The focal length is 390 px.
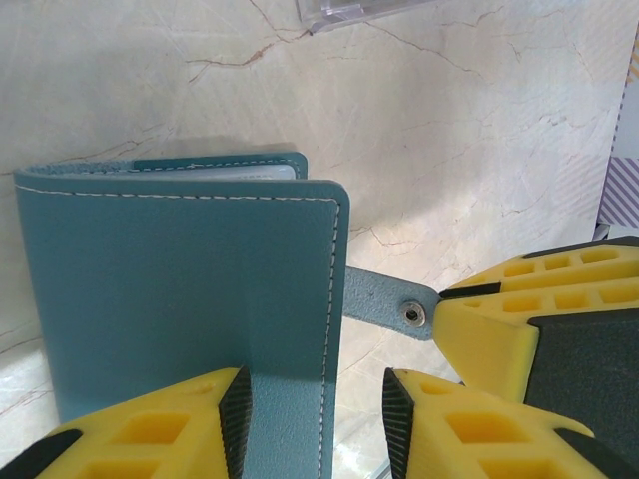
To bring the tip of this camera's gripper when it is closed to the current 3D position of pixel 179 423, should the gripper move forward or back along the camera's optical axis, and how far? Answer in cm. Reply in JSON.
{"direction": "back", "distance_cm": 2.5}

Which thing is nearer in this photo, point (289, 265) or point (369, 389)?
point (289, 265)

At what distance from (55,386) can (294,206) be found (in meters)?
0.078

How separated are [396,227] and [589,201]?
1.137 ft

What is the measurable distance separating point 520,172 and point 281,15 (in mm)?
223

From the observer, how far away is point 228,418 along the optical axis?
0.072 m

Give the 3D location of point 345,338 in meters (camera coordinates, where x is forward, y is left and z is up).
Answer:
(0.189, -0.015, -0.047)

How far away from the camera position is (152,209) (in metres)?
0.079

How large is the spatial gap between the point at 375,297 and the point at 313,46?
0.089 meters

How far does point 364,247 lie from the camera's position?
0.181 meters

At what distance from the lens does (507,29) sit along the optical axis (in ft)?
0.713

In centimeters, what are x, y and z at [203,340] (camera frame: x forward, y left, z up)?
(8.8, 2.5, -2.3)

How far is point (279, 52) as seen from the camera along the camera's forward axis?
0.126 meters

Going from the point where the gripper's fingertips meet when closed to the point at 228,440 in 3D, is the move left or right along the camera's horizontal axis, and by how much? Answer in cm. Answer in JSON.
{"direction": "left", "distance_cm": 1.7}

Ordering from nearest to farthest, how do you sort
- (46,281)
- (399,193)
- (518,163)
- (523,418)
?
(523,418) < (46,281) < (399,193) < (518,163)

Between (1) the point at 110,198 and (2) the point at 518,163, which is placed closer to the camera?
(1) the point at 110,198

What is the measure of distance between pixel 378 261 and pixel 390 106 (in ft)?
0.236

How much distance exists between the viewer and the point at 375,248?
0.610 feet

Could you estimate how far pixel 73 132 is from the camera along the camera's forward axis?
9.4 centimetres

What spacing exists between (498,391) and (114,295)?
4.00 inches

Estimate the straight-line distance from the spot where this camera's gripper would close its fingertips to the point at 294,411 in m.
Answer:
0.008

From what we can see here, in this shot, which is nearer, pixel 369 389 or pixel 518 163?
pixel 369 389

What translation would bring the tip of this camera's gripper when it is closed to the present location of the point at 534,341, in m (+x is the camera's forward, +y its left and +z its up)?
(0.005, -0.055, 0.010)

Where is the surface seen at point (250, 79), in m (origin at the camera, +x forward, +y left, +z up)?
(0.121, 0.020, 0.050)

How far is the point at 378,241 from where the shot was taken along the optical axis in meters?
0.187

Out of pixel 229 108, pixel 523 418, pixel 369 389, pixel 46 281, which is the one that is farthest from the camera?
pixel 369 389

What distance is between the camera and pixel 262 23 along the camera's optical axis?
11.9cm
